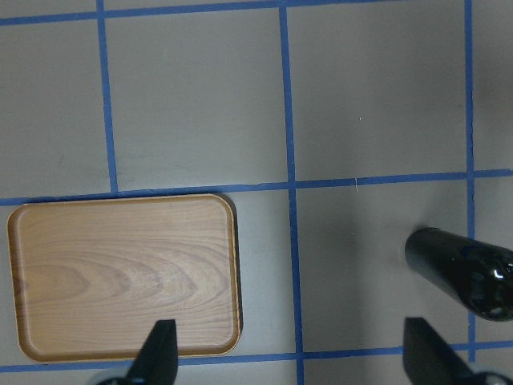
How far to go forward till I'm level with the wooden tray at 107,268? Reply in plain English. The fingertips would come level with the wooden tray at 107,268 after a forward move of 34.9cm.
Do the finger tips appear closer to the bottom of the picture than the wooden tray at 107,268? Yes.
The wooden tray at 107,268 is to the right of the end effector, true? no
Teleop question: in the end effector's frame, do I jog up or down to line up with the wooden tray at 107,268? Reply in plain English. In the tool frame, pointing straight at the wooden tray at 107,268 requires the gripper to move down.
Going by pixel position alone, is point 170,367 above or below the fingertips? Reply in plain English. In the image, point 170,367 is below the fingertips.
